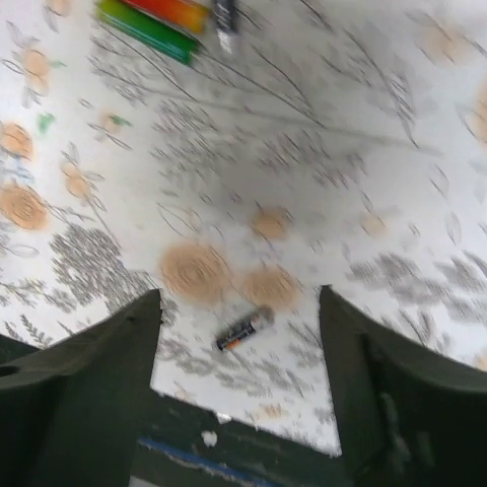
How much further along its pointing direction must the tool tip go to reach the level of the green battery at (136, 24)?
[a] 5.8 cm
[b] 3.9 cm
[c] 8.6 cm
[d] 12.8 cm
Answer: [c]
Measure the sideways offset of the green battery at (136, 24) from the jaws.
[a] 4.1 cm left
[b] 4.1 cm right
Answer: [a]
